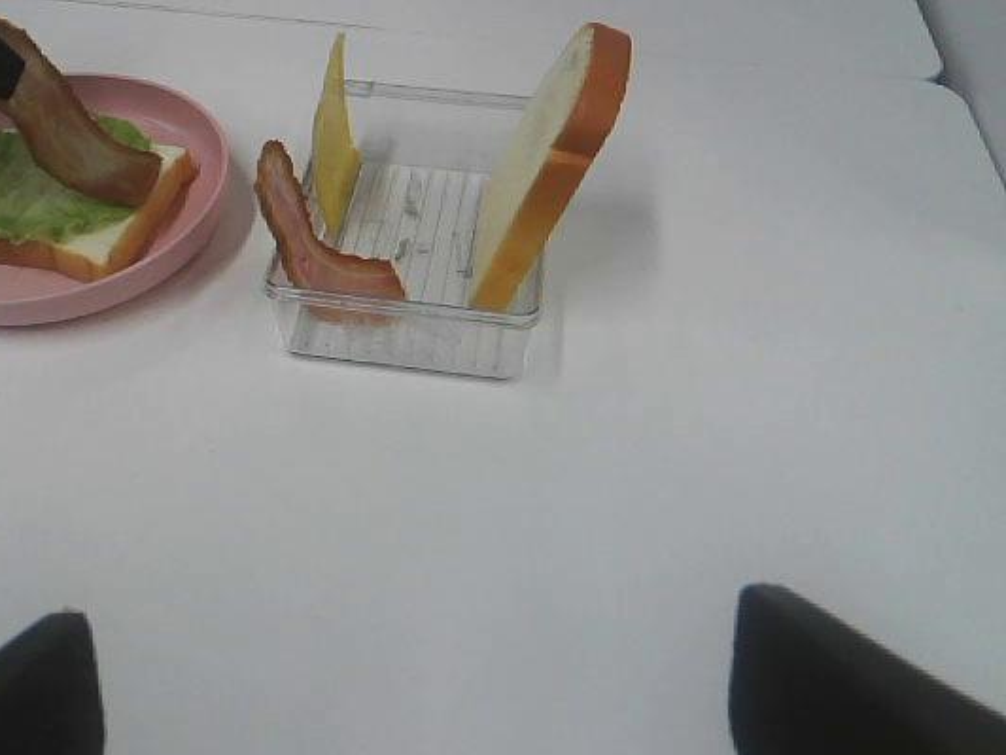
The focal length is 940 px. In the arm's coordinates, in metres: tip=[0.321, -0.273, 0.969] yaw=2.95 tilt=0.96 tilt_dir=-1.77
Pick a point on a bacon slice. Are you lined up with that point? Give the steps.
Bacon slice: pixel (74, 150)
Spot straight below the gripper: below the image
Error right in the image ≈ -0.159 m
Error up in the image ≈ 0.353 m
Image right, in the arm's axes = (cos(yaw), sin(yaw)) = (cos(2.95), sin(2.95)) = (-0.982, 0.190)
Image up, in the arm's axes = (-sin(yaw), cos(yaw)) = (-0.190, -0.982)
Move = error right × image right + error up × image up = -0.159 × (-0.982, 0.190) + 0.353 × (-0.190, -0.982) = (0.089, -0.377) m
Goal = tip + move = (0.321, -0.273) + (0.089, -0.377) = (0.410, -0.650) m
Distance to move = √(0.089² + (-0.377)²) = 0.387 m
Lined up (within 0.02 m)? 0.387 ≥ 0.02, so no
